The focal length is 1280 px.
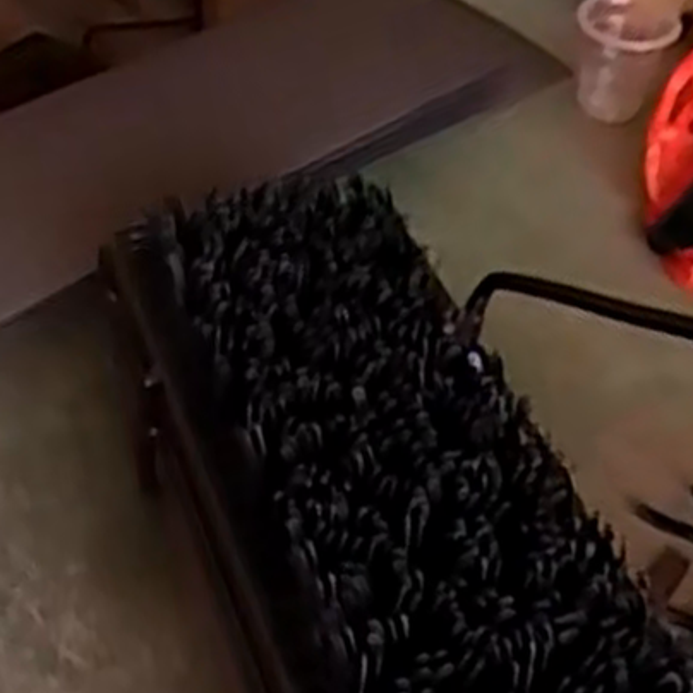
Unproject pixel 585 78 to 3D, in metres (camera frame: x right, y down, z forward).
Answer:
(0.172, -0.192, 0.935)

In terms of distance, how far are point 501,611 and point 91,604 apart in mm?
207

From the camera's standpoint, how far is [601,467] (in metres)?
0.697

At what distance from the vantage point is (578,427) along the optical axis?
69.5 cm

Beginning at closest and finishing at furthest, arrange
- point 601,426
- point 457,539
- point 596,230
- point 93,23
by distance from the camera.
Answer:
point 457,539
point 601,426
point 596,230
point 93,23

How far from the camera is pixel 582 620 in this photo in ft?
1.391

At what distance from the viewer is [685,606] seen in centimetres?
58.0

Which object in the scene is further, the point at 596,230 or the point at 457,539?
the point at 596,230

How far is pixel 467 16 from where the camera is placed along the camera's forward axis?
101.7 centimetres

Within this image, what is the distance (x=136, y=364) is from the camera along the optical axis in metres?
0.619

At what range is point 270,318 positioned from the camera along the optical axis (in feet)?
1.737

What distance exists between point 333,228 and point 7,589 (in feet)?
0.702

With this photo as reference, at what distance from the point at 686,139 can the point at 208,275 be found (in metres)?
0.409

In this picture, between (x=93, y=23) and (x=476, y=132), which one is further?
(x=93, y=23)

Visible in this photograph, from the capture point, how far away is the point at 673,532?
0.617 m

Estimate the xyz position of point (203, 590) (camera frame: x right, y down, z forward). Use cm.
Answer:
(-6.3, 10.7, 55.6)

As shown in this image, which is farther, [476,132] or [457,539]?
[476,132]

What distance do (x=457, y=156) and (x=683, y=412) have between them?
0.779 feet

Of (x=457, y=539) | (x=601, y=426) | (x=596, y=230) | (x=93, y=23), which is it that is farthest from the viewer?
(x=93, y=23)

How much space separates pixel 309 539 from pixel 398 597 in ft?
0.132

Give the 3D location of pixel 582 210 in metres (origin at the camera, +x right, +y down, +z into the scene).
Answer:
(0.148, -0.085, 0.816)

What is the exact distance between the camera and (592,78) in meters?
0.935

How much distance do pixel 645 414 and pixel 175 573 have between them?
0.276 m
